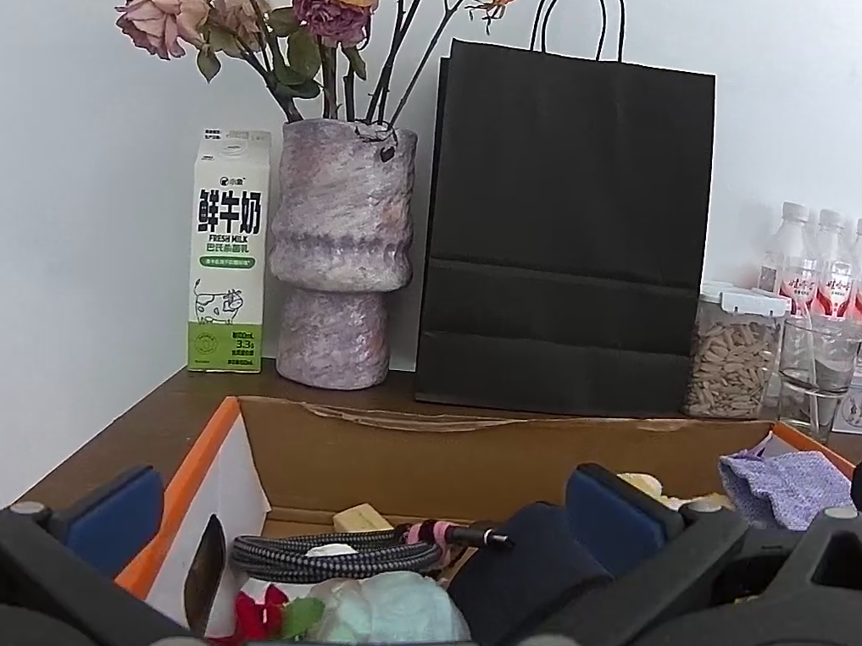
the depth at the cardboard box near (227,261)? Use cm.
About 58.1 cm
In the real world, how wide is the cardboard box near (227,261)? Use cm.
About 7.0 cm
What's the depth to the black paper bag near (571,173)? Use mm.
About 530 mm
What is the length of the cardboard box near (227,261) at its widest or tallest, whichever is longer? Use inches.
About 9.1 in
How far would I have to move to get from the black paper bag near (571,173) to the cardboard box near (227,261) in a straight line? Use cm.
About 32.3 cm
